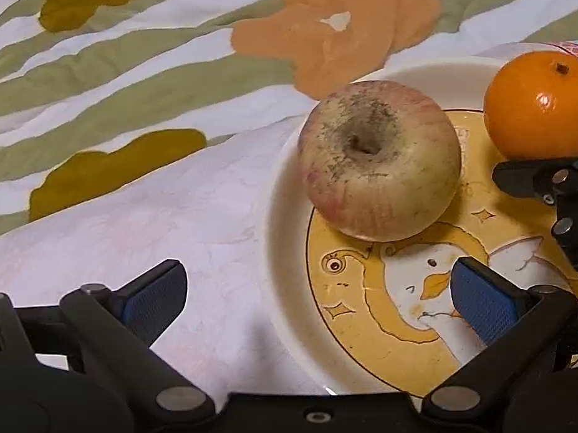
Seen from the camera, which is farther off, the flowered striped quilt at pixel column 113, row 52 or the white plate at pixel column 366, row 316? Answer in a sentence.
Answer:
Of the two, the flowered striped quilt at pixel column 113, row 52 and the white plate at pixel column 366, row 316, the farther is the flowered striped quilt.
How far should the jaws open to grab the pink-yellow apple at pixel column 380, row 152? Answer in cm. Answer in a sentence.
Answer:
Measured across, the pink-yellow apple at pixel column 380, row 152 comes to 7.0 cm.
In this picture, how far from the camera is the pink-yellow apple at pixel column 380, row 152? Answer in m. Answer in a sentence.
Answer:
The camera sees the pink-yellow apple at pixel column 380, row 152 at a depth of 0.188 m.
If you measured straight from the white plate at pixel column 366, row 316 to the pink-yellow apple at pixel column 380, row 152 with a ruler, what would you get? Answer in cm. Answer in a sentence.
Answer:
Measured point to point, the white plate at pixel column 366, row 316 and the pink-yellow apple at pixel column 380, row 152 are 7.8 cm apart.
